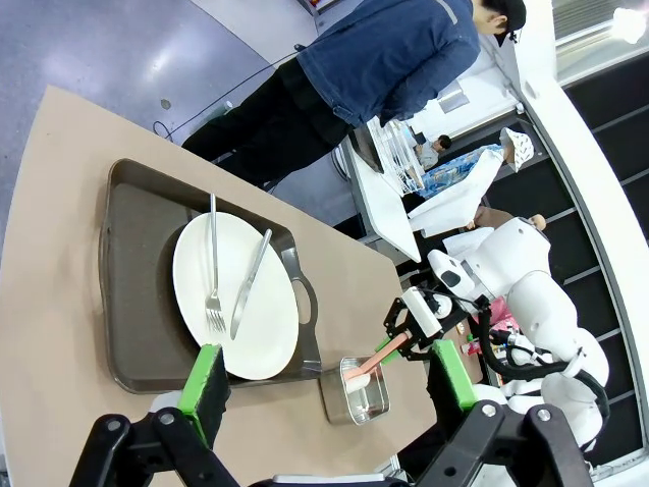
From where the picture was taken, the spot at (224, 31) is about 2739 mm away.
Relative to the camera, the tray at (136, 275) sits at a depth of 399 mm.
The depth of the plate at (258, 306) is 561 mm.
Between the spot at (542, 41) and the spot at (318, 85), the one lying at greater depth is the spot at (542, 41).
The actual distance between the plate at (258, 306) and the tray at (136, 275) is close to 210 mm.
The estimated distance from the spot at (269, 155) to the spot at (224, 31) is 2257 mm.
The distance from the camera to the spot at (327, 59) is 1052 mm.
The spot at (565, 315) lies at roughly 493 mm from the camera.
